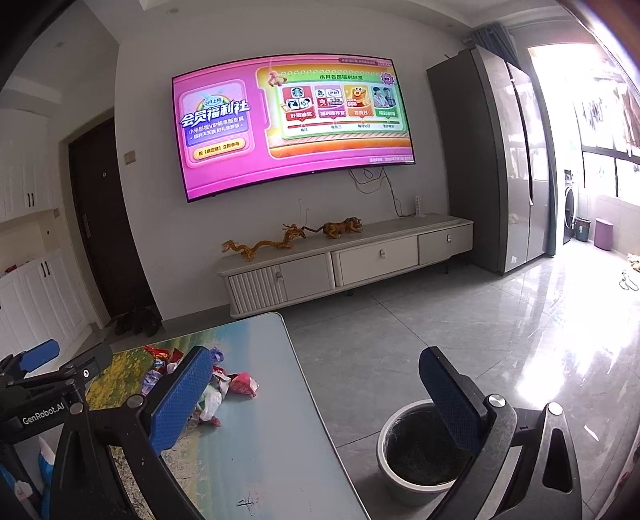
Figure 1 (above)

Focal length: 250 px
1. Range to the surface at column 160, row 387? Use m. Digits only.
0.07
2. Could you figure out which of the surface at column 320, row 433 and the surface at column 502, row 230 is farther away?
surface at column 502, row 230
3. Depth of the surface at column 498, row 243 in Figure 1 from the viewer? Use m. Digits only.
1.43
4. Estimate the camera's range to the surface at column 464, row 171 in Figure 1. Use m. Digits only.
1.55
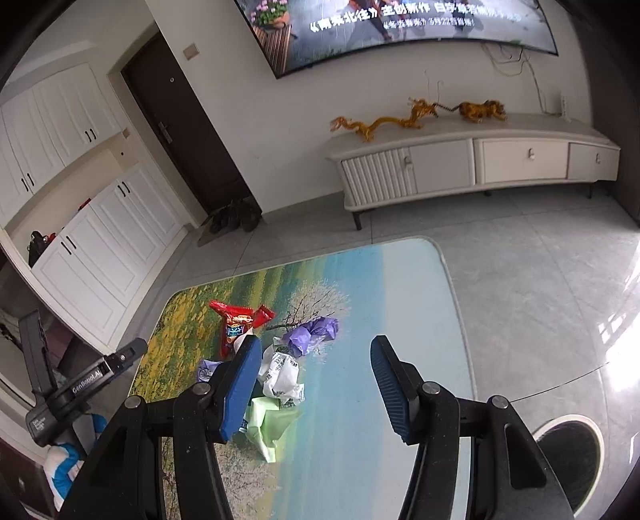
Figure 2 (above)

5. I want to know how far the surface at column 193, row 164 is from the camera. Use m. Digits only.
1.94
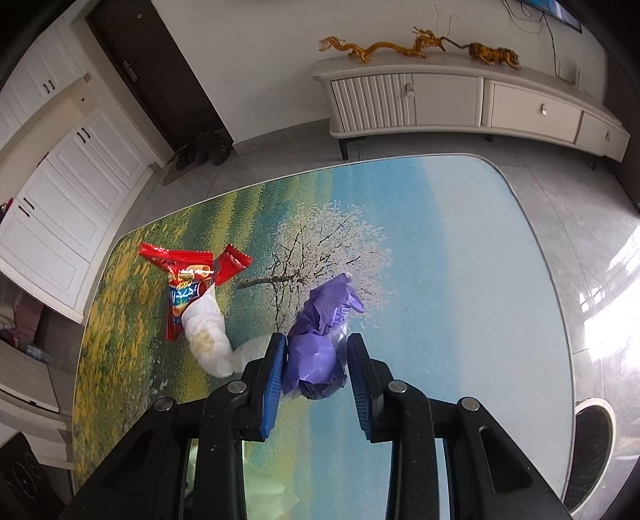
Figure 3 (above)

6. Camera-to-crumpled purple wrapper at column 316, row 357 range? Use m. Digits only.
0.10
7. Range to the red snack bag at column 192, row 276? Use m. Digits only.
0.17
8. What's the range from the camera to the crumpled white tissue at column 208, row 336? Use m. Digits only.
0.15
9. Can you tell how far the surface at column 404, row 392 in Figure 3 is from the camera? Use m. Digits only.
0.07
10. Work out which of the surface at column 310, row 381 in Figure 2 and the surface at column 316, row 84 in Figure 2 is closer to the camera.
surface at column 310, row 381 in Figure 2
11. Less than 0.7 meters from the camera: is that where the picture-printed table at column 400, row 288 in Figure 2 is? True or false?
True
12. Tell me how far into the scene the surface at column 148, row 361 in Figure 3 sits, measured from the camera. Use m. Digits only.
0.19
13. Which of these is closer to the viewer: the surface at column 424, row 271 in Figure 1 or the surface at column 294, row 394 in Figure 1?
surface at column 294, row 394 in Figure 1
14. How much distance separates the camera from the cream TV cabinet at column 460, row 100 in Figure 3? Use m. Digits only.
0.62
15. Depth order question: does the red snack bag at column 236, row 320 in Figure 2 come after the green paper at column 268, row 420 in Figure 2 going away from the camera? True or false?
True
